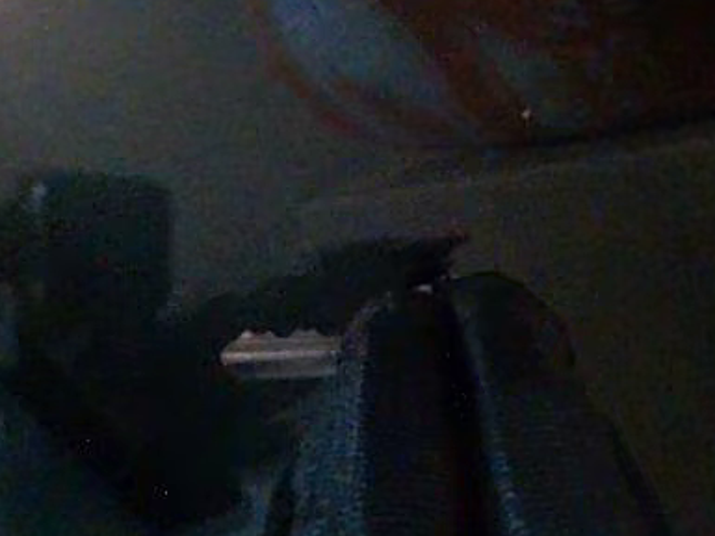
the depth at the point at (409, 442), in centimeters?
The point at (409, 442) sits about 6.4 cm away.
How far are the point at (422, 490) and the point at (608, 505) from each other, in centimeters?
I'd say 1.5 cm.
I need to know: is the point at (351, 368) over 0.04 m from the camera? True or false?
True.
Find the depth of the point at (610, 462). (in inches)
Maybe 2.5 in.
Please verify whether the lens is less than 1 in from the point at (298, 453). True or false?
False.
